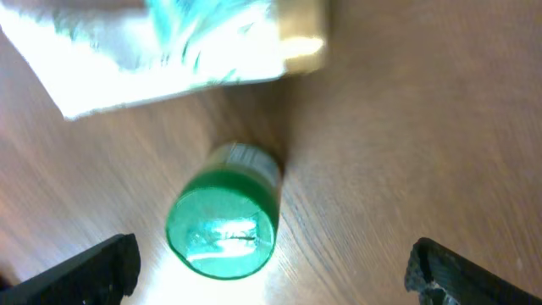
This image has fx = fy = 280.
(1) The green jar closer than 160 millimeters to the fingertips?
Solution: Yes.
